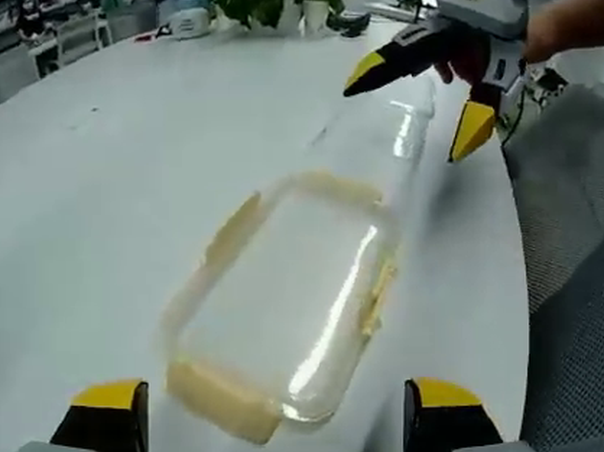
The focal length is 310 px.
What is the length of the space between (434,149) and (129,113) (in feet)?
1.32

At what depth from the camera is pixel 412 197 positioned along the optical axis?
10.25 inches

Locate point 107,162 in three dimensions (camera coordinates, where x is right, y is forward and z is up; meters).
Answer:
(-0.206, 0.275, 0.071)

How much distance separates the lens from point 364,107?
394 mm

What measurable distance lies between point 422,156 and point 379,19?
1.49 m

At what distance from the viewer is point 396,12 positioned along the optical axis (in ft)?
8.71

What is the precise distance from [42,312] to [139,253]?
0.09 metres

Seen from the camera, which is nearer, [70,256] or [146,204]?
[70,256]

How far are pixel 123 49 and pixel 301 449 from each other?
1.06m

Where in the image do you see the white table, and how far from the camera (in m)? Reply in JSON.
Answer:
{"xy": [51, 210], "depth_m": 0.222}

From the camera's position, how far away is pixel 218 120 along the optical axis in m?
0.34

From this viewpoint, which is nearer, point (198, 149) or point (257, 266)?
point (257, 266)

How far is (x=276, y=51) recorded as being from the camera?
597mm

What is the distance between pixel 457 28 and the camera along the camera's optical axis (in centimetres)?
20.6

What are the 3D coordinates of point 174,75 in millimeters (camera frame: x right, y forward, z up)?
(-227, 472, 275)

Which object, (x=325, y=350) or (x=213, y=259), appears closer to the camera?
(x=325, y=350)

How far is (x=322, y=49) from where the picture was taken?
63.5 centimetres

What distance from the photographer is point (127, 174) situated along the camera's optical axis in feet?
0.85
